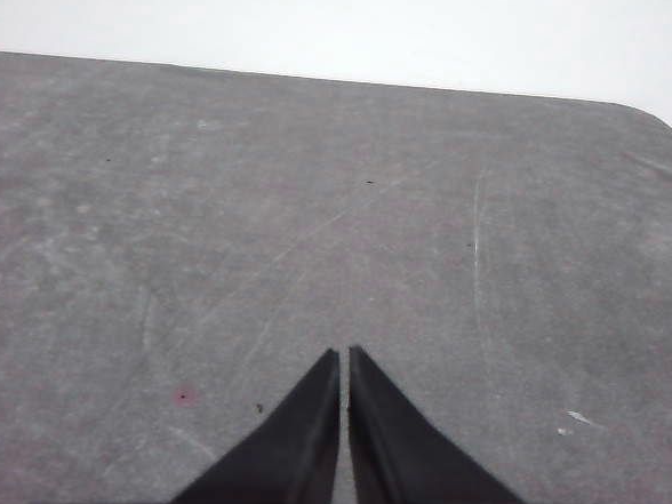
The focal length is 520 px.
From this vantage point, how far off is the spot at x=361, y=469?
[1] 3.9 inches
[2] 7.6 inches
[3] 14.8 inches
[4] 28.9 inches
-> [1] 3.9 inches
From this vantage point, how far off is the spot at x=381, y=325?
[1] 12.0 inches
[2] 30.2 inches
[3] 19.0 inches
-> [1] 12.0 inches
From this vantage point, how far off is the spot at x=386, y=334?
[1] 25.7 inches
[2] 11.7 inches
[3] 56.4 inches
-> [2] 11.7 inches
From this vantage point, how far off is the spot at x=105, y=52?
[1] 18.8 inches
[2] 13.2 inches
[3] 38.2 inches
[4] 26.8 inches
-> [4] 26.8 inches
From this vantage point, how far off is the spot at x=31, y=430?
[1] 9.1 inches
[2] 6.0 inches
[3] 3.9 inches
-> [1] 9.1 inches
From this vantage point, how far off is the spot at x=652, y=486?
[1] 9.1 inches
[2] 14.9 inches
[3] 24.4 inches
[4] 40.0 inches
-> [1] 9.1 inches
